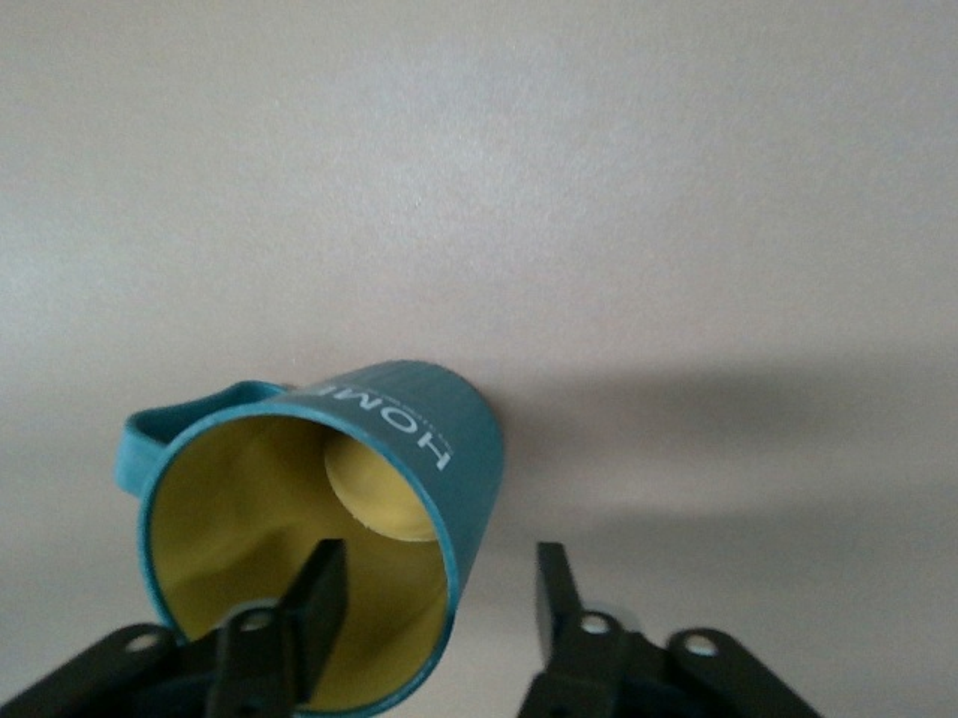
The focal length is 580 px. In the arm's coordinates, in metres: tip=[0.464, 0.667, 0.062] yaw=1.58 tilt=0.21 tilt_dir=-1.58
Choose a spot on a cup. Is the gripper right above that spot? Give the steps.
Cup: pixel (436, 427)
Going straight down, the gripper lands at: (487, 496)
Gap right in the picture ≈ -0.004 m
Gap up in the picture ≈ 0.040 m
Picture right, in the arm's axes = (cos(yaw), sin(yaw)) = (cos(1.58), sin(1.58)) = (-0.009, 1.000)
Picture up, in the arm's axes = (-sin(yaw), cos(yaw)) = (-1.000, -0.009)
Move = gap right * picture right + gap up * picture up = -0.004 * (-0.009, 1.000) + 0.040 * (-1.000, -0.009) = (-0.040, -0.004) m
Goal = tip + move = (0.464, 0.667) + (-0.040, -0.004) = (0.424, 0.663) m
Length of the move = sqrt((-0.040)^2 + (-0.004)^2) = 0.040 m
Lined up (within 0.02 m)? 0.040 >= 0.02, so no
